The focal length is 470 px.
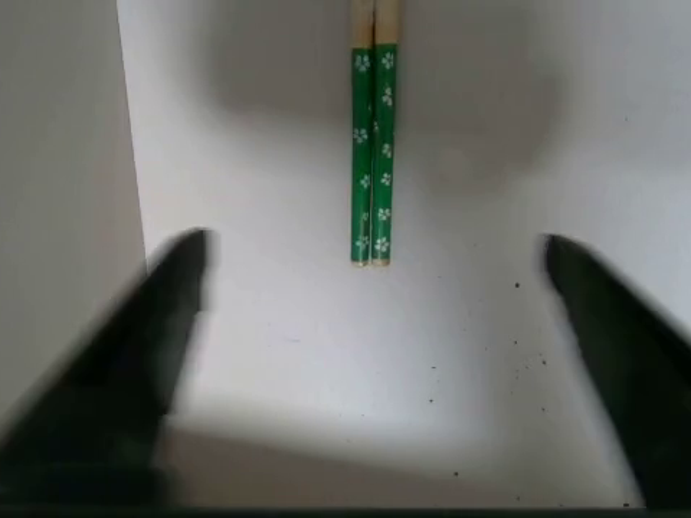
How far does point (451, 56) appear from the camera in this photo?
14.1 centimetres

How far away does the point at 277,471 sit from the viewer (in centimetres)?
22.6

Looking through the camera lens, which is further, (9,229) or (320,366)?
(320,366)

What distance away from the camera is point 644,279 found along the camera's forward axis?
0.160 meters

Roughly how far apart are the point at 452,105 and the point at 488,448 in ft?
0.468

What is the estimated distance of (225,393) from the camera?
0.691 ft

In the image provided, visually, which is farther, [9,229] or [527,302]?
[527,302]

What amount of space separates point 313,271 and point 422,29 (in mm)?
91

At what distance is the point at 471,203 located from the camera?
16.0cm

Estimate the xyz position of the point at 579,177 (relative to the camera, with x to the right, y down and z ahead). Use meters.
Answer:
(0.075, -0.026, 0.150)

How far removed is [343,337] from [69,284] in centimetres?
9.9

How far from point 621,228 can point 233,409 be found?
6.80 inches

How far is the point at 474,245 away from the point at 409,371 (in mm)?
61

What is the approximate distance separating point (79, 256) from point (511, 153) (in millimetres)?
142

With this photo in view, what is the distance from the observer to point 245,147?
0.541 ft

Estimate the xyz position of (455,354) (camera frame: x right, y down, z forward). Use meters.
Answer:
(0.044, 0.038, 0.186)

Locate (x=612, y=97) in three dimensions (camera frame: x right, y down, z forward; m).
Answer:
(0.078, -0.047, 0.136)

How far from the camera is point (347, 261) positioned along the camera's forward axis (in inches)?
7.00

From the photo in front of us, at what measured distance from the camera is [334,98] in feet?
0.507

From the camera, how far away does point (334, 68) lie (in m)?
0.151
